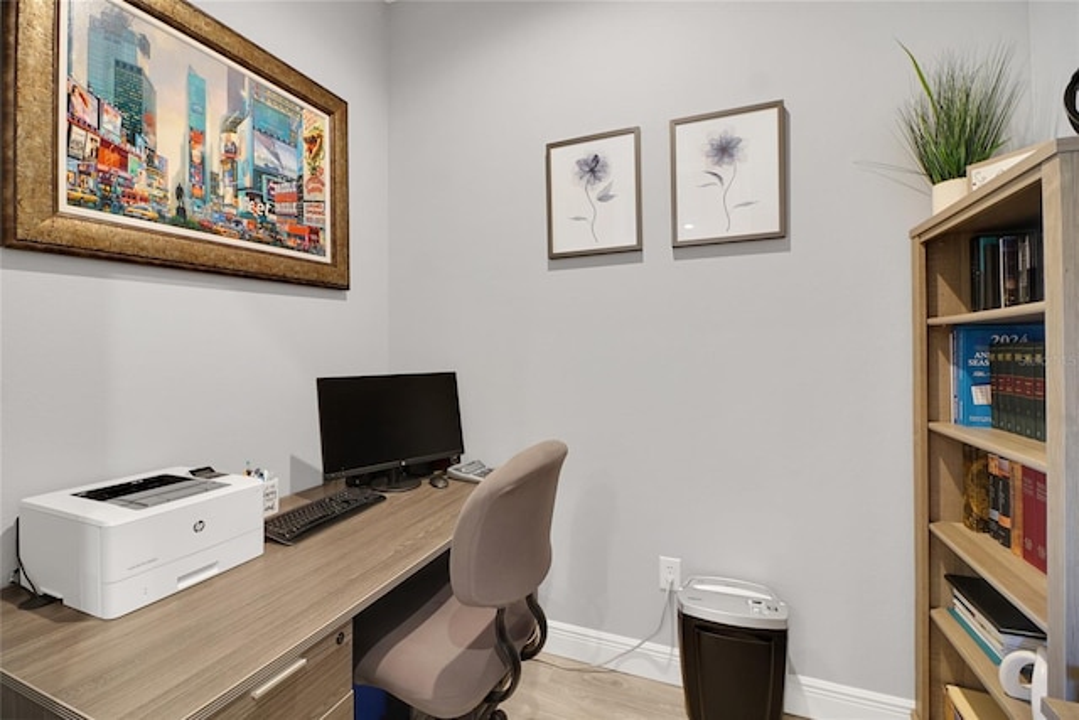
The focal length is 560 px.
The computer monitor has a depth from the camera of 1.79 m.
The span of the computer monitor from edge to edge is 0.45 m.
The white printer is at a depth of 1.06 m.
The real-world length of the white printer comes to approximately 0.48 m.
At full length, the red book near 1034,516 measures close to 0.21 m.
